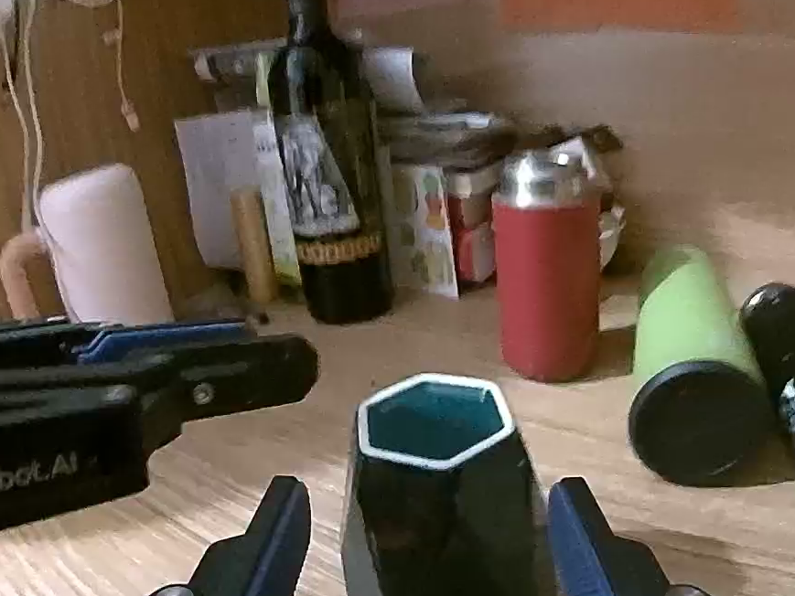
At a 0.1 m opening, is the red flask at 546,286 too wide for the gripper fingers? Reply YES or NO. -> NO
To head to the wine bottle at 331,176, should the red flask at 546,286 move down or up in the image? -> up
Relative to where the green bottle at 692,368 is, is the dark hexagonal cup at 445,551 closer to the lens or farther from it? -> closer
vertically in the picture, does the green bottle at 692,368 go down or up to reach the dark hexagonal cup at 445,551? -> down
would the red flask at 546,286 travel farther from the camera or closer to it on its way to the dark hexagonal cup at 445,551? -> closer
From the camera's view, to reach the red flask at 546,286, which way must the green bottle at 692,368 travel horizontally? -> left
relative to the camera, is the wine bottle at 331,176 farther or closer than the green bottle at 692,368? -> farther
